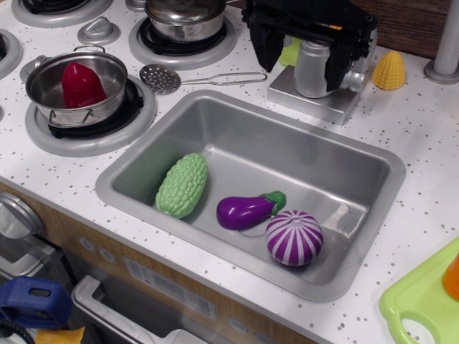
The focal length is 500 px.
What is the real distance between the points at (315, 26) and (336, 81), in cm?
4.4
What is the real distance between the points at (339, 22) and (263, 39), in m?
0.06
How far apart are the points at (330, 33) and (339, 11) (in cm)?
1.9
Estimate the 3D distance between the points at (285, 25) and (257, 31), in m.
0.02
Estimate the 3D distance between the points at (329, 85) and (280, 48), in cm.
5.7
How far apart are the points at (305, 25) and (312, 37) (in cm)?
1.1
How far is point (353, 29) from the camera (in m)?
0.34
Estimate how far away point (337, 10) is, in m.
0.35
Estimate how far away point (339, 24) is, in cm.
34.2
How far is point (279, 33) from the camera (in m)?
0.40
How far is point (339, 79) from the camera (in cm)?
37.7
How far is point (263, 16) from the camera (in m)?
0.37
